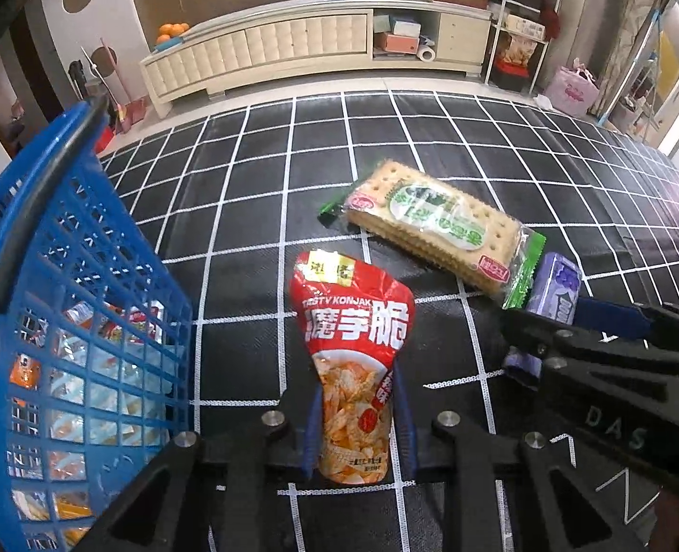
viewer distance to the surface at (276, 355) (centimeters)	14.5
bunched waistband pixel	Not in the image
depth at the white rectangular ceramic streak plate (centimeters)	White rectangular ceramic streak plate not found
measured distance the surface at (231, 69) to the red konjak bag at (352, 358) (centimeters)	150.2
